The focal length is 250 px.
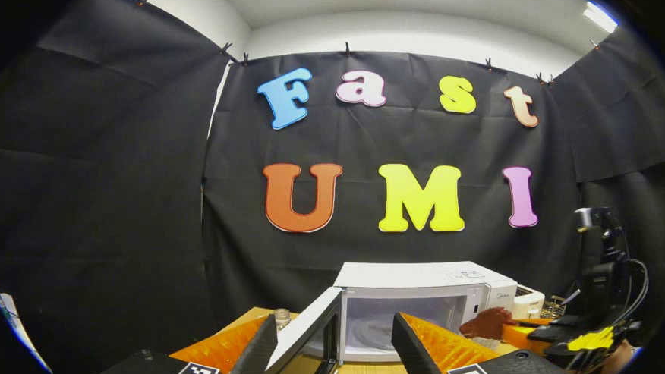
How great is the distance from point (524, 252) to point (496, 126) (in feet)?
2.095

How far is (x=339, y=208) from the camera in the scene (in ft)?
2.896

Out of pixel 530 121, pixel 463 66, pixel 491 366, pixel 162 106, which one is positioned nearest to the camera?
pixel 491 366

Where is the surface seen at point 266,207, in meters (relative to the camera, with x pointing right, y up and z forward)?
(-0.251, -0.084, 0.887)

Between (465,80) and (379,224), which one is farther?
(465,80)

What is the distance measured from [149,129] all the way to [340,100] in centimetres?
78.0

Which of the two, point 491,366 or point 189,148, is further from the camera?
point 189,148

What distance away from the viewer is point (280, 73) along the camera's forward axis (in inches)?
41.45

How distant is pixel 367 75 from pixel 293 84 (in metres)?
0.347

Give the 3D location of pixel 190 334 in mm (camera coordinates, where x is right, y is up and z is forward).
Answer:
(-558, -619, 644)

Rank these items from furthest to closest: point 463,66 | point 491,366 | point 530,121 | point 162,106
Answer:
point 463,66 > point 530,121 > point 162,106 > point 491,366

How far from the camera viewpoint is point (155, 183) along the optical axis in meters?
0.672

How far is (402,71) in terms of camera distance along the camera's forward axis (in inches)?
40.12

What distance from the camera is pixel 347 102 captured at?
99.9cm

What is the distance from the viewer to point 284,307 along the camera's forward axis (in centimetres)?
80.0

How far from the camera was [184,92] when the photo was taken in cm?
78.2

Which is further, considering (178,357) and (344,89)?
(344,89)

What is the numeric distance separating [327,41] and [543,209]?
56.17 inches

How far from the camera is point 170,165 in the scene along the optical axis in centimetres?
73.2

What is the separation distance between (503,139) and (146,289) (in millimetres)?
1541

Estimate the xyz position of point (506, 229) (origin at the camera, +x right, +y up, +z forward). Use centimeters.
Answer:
(69.3, -17.3, 77.2)

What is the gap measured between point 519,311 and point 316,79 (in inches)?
48.76

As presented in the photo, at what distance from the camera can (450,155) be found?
2.982ft
